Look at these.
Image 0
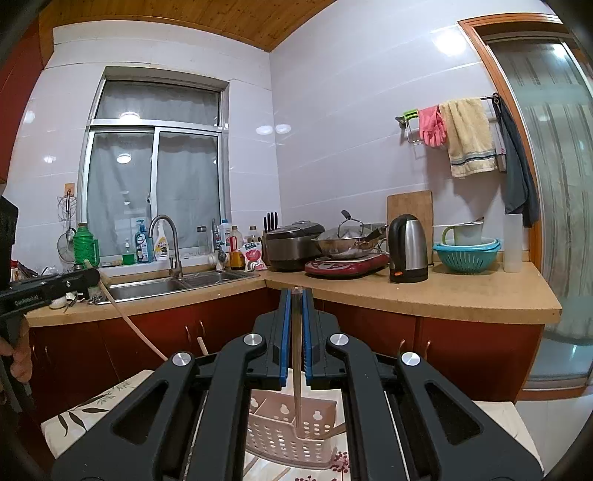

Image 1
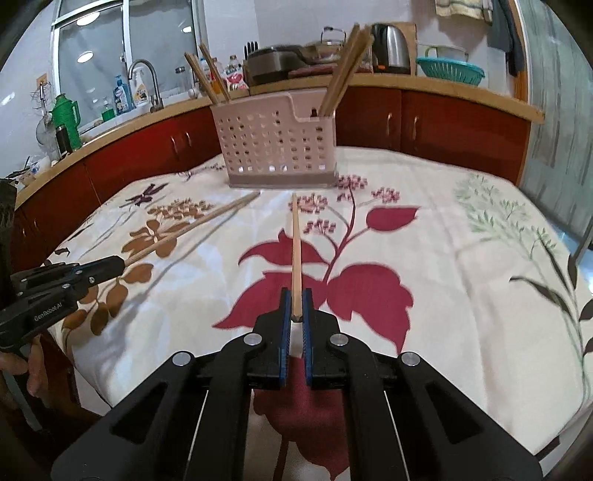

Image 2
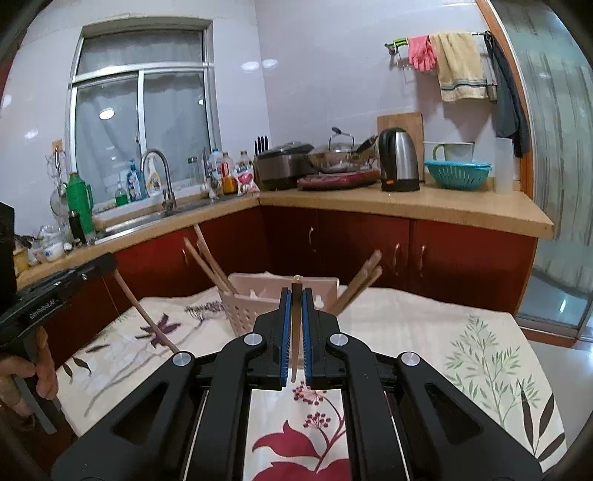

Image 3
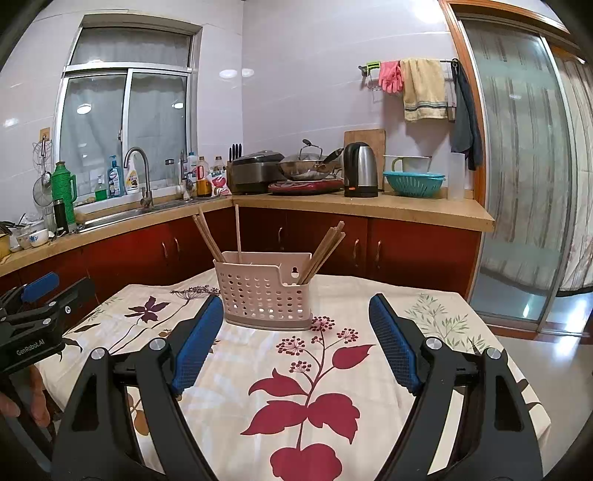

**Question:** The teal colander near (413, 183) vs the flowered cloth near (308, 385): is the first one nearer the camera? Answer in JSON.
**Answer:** {"answer": false}

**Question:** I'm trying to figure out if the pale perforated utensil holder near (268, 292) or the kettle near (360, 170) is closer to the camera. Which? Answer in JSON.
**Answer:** {"answer": "pale perforated utensil holder"}

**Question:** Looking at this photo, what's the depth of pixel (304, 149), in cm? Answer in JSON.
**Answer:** {"answer_cm": 101.5}

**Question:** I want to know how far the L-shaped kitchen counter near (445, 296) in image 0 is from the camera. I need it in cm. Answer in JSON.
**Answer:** {"answer_cm": 51.8}

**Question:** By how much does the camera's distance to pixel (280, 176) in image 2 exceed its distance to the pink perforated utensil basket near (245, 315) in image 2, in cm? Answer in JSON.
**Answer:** {"answer_cm": 78.8}

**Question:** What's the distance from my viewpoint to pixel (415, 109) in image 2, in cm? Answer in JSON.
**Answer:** {"answer_cm": 88.8}

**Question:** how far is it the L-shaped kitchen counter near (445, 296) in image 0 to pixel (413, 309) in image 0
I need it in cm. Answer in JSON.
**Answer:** {"answer_cm": 10.2}

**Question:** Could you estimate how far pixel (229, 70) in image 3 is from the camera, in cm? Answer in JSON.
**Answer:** {"answer_cm": 151.1}

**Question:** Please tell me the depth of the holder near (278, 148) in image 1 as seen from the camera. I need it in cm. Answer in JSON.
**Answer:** {"answer_cm": 31.1}

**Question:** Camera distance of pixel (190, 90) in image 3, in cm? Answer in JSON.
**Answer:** {"answer_cm": 139.8}

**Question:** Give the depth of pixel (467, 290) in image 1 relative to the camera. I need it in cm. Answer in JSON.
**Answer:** {"answer_cm": 15.9}

